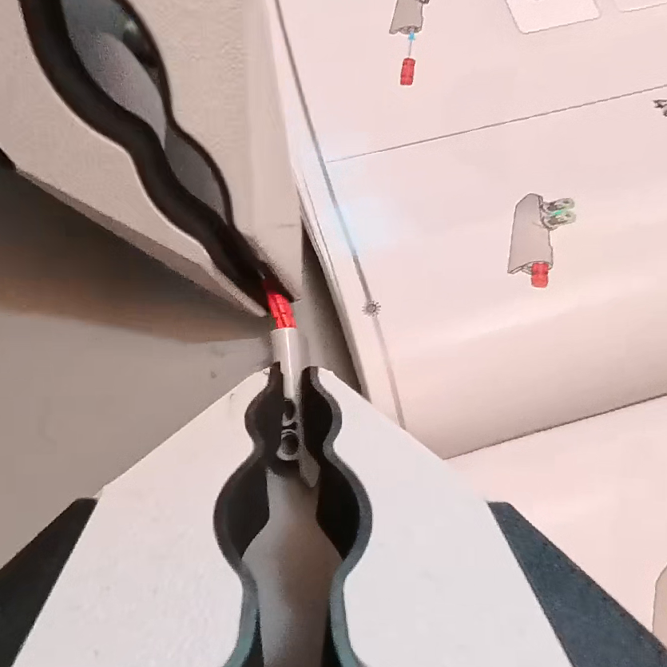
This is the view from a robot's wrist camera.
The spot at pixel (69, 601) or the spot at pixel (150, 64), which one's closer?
the spot at pixel (69, 601)
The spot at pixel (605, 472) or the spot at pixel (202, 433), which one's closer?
the spot at pixel (202, 433)
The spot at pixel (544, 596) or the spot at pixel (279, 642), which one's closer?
the spot at pixel (544, 596)
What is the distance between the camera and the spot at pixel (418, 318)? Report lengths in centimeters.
~15.0 cm
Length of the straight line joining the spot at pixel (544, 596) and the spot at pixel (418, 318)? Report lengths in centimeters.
~8.1 cm
